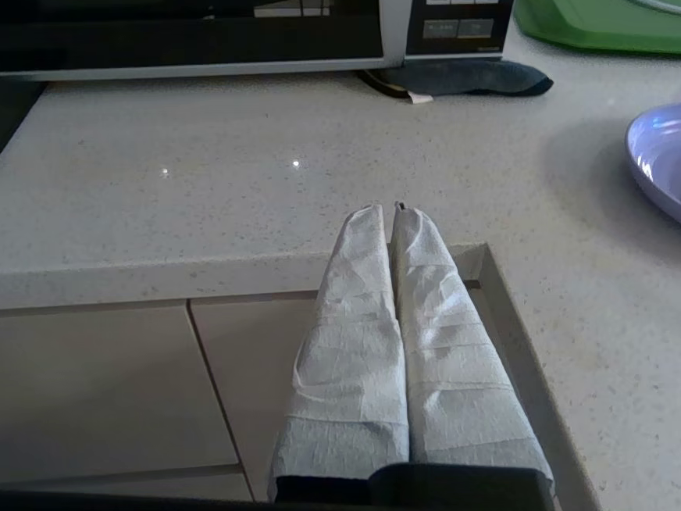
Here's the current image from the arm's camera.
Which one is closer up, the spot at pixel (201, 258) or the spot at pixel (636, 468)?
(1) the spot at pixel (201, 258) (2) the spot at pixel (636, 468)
2
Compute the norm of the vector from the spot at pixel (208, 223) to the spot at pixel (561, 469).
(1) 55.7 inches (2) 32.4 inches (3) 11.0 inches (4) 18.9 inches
3
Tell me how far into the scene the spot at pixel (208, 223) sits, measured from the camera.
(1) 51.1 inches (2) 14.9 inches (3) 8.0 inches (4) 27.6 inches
2
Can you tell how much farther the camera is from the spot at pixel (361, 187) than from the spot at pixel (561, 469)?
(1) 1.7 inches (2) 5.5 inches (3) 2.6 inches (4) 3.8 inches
2
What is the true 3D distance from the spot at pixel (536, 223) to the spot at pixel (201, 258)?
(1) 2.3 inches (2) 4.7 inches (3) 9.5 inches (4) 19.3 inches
3
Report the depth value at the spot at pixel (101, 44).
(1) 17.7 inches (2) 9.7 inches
1
